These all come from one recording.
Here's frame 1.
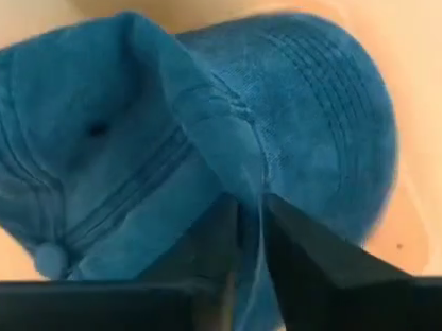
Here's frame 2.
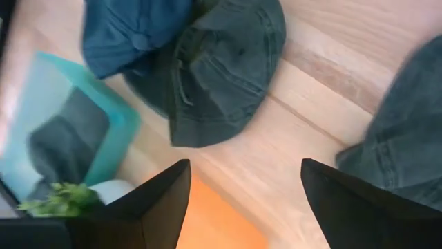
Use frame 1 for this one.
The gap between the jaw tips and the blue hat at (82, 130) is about 2.4 in.
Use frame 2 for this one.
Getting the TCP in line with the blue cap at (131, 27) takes 4.2 in to the left and 2.9 in up.
